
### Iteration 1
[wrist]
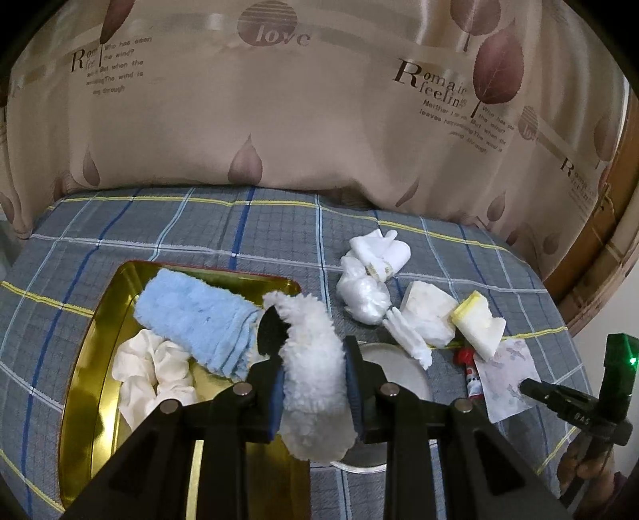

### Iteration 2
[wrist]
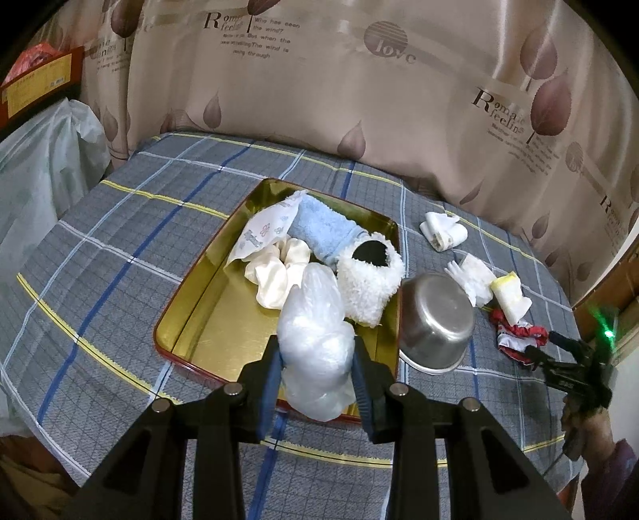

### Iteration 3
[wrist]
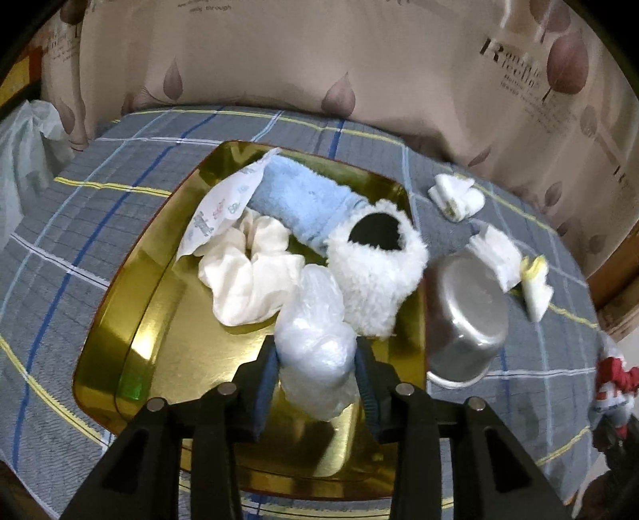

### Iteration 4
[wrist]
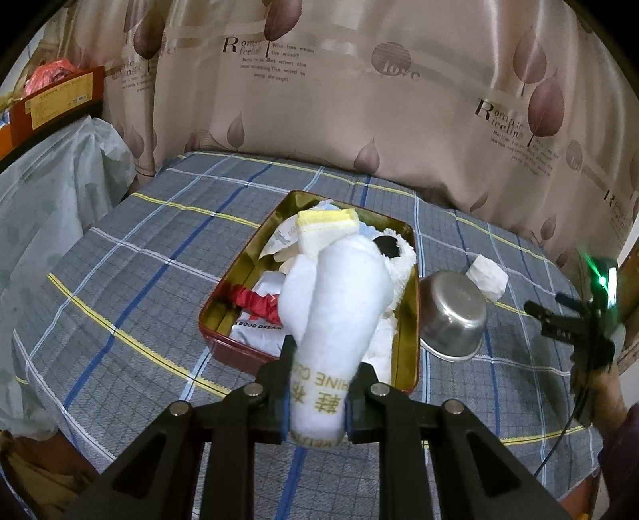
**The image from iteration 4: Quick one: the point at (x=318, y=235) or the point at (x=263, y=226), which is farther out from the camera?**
The point at (x=263, y=226)

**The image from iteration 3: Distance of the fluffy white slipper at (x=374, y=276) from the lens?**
Around 13.7 cm

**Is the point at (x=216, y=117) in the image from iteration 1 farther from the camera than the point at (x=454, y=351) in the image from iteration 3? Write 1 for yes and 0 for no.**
1

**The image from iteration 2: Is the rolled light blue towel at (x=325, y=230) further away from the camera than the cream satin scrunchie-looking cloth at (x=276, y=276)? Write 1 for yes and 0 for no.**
1

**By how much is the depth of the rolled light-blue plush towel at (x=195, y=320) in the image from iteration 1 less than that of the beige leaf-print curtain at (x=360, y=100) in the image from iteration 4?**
18.7 cm

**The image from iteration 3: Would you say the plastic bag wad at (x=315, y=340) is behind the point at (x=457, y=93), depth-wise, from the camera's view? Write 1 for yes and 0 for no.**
0

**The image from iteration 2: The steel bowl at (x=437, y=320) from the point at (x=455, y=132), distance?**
Around 36.9 cm

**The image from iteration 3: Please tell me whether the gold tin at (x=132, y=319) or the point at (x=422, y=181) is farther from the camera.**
The point at (x=422, y=181)

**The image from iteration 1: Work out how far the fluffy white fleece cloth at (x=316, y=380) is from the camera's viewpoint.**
Around 9.2 cm

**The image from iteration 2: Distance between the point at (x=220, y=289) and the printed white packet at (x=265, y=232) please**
Around 7.0 cm

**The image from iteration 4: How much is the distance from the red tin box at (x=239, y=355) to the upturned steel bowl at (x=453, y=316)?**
Around 21.2 cm

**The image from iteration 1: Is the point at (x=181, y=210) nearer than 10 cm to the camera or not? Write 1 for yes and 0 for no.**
0

